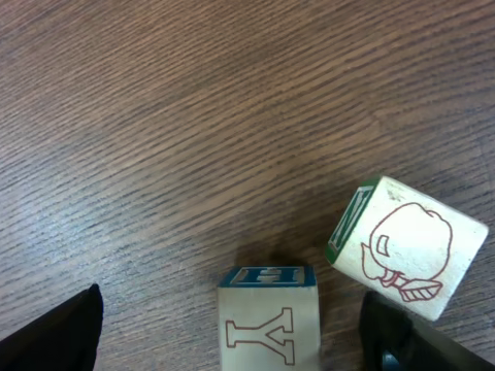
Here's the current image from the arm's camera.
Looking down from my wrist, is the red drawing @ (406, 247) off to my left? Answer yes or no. no
